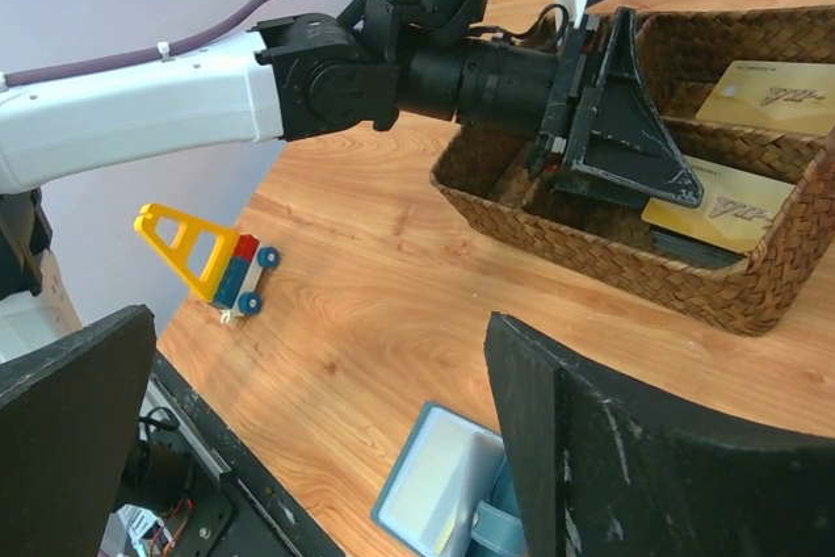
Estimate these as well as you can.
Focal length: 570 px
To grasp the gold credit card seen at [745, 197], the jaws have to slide right.
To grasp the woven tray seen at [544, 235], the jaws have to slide right.
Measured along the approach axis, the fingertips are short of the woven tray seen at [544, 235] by 19.0cm.
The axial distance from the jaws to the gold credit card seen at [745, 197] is 16.8cm.
